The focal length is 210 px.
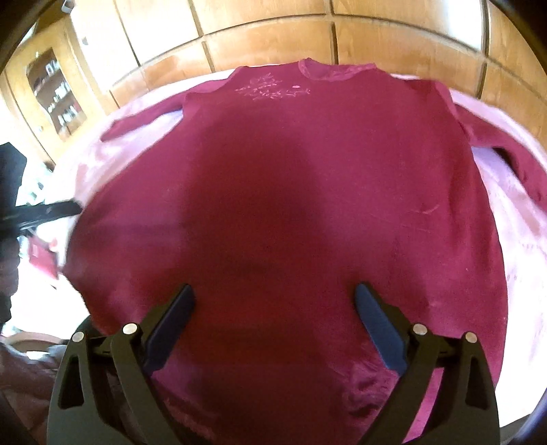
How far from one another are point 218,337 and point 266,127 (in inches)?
7.66

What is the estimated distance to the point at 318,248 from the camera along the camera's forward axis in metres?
0.13

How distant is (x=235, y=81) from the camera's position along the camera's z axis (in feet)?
0.94

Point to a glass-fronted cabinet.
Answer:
[55,92]

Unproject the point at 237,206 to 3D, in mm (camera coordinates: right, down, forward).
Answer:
(-26, -15, 148)

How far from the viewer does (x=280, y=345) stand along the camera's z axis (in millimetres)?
97

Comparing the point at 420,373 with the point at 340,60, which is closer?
the point at 420,373

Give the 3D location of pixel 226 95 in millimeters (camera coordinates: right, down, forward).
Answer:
(-71, -199, 266)

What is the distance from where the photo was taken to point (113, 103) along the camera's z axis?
29.11 inches

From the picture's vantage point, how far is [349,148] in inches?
6.78

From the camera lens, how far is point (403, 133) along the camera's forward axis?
0.568 ft

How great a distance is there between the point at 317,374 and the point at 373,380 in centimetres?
3.2

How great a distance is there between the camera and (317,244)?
130 mm

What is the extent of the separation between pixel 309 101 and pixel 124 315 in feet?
0.94

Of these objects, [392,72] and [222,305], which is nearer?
[222,305]

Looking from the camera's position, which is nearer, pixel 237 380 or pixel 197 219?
pixel 237 380

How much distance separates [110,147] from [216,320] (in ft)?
1.59

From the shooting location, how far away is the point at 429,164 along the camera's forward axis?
0.488 feet

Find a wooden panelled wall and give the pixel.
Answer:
(274,41)
